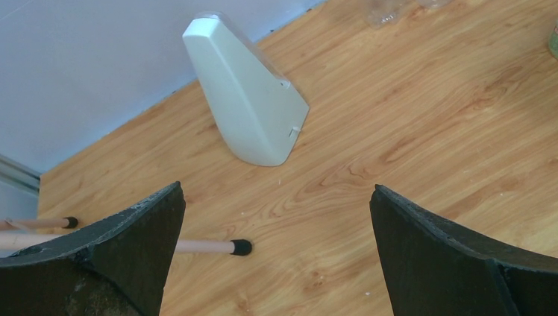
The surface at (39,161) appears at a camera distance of 63.6 cm.
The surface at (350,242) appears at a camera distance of 36.2 cm.
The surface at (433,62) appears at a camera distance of 44.2 cm.
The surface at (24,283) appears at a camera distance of 5.5 cm.
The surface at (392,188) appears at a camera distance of 37.6 cm.
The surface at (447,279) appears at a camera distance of 8.4 cm.
